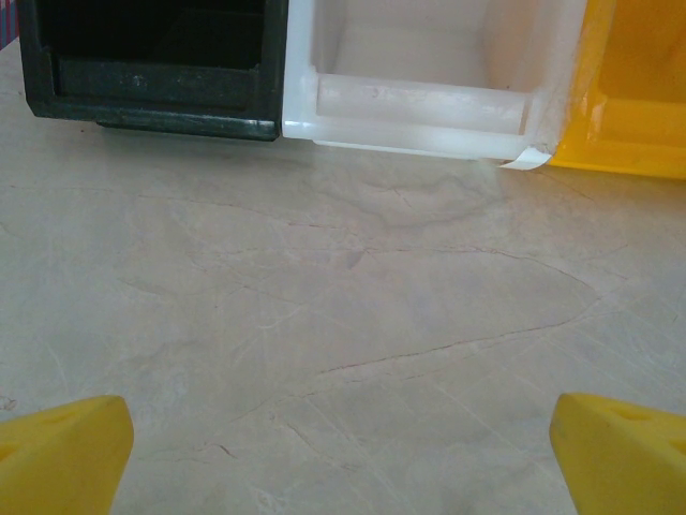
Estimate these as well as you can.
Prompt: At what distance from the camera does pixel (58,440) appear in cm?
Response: Around 7.1 centimeters

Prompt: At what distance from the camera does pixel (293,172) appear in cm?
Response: Around 21.5 centimeters

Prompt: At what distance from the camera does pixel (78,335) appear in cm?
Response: Around 15.8 centimeters

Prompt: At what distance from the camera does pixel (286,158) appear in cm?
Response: Around 22.1 centimeters

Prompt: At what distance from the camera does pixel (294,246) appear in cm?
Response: Around 18.6 centimeters

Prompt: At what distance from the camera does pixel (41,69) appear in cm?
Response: Around 19.0 centimeters

